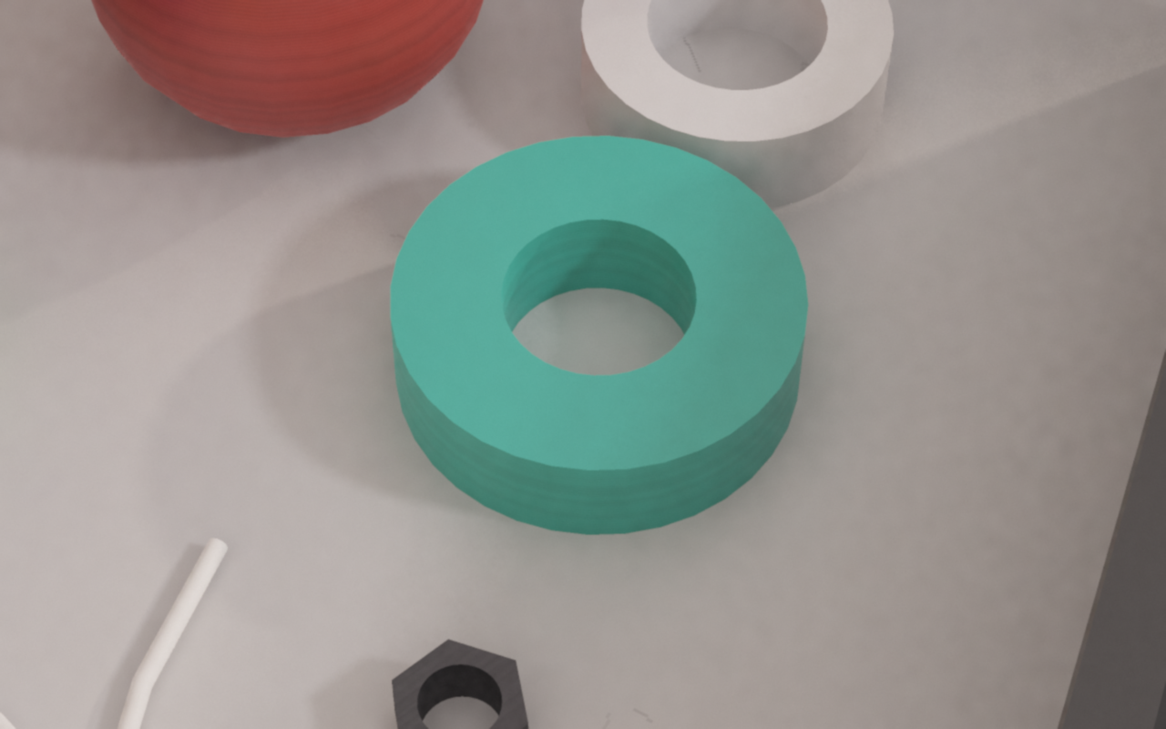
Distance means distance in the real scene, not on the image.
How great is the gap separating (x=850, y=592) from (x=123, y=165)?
153mm

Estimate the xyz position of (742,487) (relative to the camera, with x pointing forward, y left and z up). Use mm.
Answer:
(455, -26, -20)

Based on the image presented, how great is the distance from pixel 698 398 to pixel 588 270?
0.140 feet

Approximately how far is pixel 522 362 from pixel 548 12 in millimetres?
96

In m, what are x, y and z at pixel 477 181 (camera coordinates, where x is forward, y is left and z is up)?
(0.468, 0.018, 0.031)

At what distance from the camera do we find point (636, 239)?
0.47m

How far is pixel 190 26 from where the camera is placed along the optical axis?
45.6 centimetres

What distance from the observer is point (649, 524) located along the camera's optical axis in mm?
449

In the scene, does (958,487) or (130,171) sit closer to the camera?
(958,487)

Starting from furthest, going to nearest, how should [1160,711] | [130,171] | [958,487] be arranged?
[130,171], [958,487], [1160,711]

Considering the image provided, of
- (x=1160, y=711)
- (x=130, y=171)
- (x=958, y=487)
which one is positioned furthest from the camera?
(x=130, y=171)

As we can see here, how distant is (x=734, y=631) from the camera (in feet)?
1.44

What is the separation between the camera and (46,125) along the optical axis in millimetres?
500

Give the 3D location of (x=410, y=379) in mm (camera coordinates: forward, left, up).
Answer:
(446, 28, -2)

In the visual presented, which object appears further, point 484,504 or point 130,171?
point 130,171

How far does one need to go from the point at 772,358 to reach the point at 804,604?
40mm

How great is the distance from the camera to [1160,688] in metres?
0.35

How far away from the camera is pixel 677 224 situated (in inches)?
18.22

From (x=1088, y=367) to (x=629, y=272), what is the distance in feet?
0.26

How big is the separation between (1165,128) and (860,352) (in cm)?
7.7

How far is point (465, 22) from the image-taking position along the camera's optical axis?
475mm

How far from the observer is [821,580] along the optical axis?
0.45 meters
